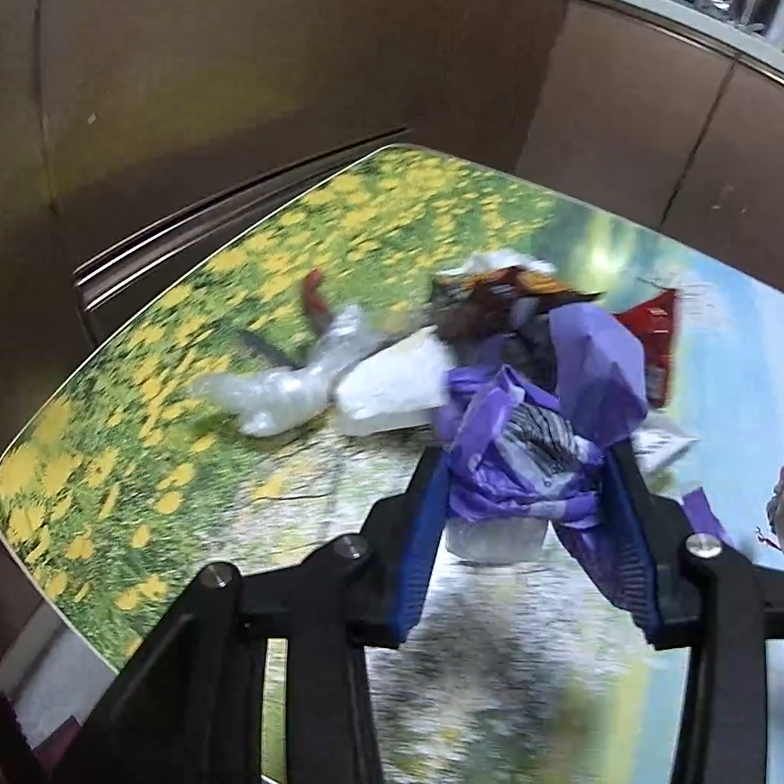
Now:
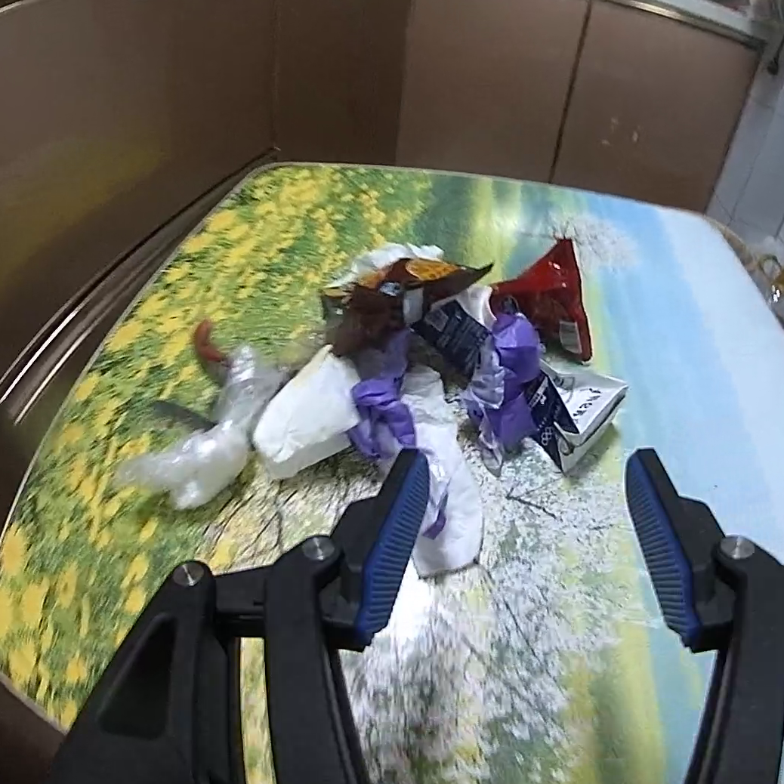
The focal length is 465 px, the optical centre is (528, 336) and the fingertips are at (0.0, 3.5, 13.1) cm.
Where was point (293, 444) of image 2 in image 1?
[375, 407]
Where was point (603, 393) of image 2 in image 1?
[671, 440]
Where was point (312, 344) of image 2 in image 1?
[416, 320]
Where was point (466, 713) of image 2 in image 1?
[460, 698]
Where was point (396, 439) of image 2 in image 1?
[476, 429]
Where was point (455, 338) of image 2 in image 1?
[548, 354]
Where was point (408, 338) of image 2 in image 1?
[505, 341]
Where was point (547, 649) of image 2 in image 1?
[555, 660]
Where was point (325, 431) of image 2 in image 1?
[410, 404]
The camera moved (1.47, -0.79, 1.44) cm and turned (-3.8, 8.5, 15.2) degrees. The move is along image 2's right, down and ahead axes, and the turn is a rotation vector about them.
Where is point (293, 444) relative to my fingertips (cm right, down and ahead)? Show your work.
Same point in image 1: (375, 407)
Lens distortion: too large to triangulate
Depth by eye: about 20.3 cm
Right of the camera: about -11.5 cm
Down from the camera: about 5.3 cm
From the fingertips = (right, down, depth) - fingertips = (-11.5, 5.3, 20.3) - (0.0, 3.5, 13.1) = (-11.5, 1.8, 7.2) cm
If I closed now, would that point be between the fingertips? no
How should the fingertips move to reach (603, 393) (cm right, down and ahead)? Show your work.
Same point in image 1: (671, 440)
Lens distortion: too large to triangulate
Depth by eye: about 26.0 cm
Right of the camera = (x - centre x) * depth / focal length = (603 - 528) * 26.0 / 465 = 4.2 cm
Down from the camera = (y - centre y) * depth / focal length = (393 - 336) * 26.0 / 465 = 3.2 cm
From the fingertips = (right, down, depth) - fingertips = (4.2, 3.2, 26.0) - (0.0, 3.5, 13.1) = (4.2, -0.3, 12.9) cm
If I closed now, would that point be between the fingertips? no
